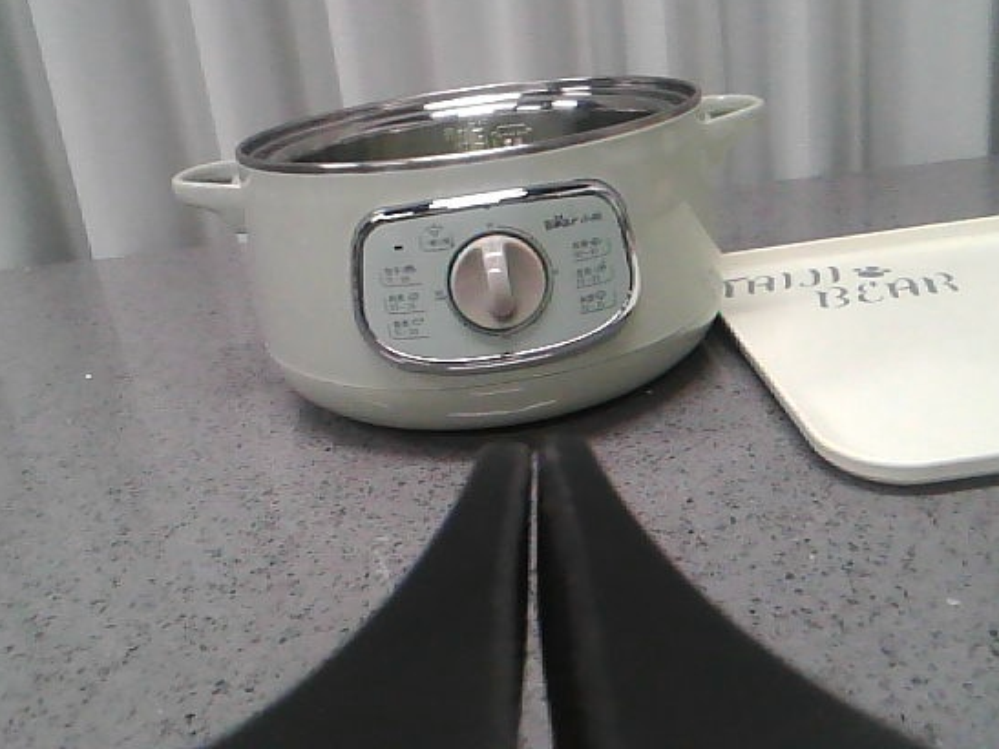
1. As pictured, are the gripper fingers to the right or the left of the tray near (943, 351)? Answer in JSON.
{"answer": "left"}
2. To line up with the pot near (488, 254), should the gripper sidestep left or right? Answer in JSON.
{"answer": "left"}
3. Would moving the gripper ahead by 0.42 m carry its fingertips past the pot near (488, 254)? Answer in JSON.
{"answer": true}
